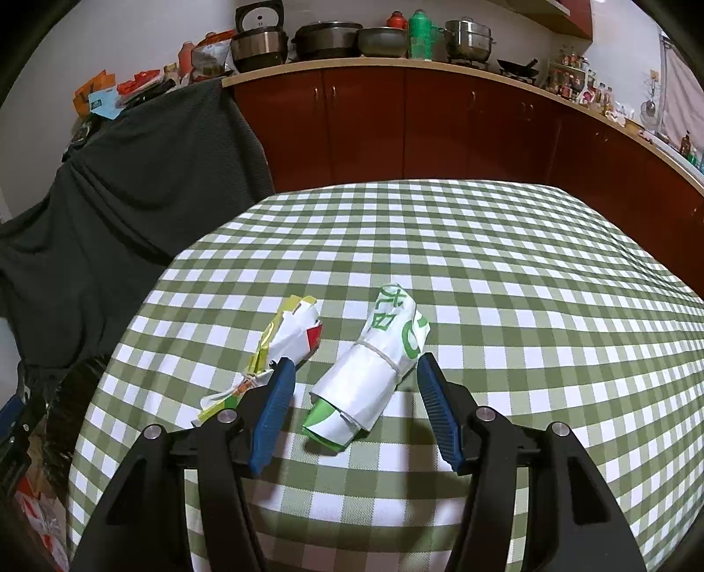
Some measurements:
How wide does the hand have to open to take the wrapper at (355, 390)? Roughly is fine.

1 inch

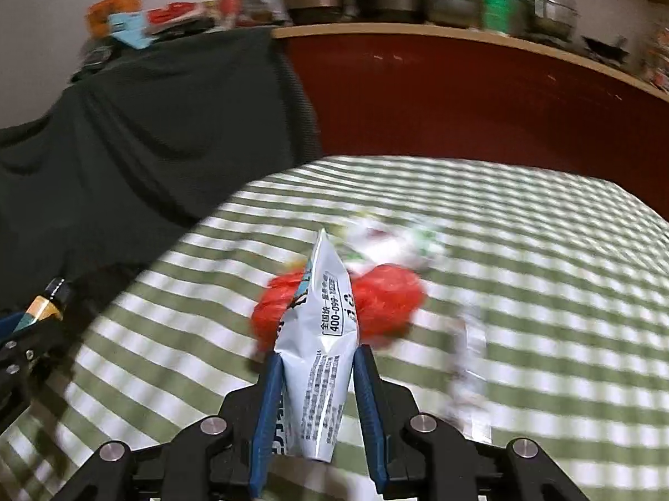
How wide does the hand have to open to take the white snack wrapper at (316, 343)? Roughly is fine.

1 inch

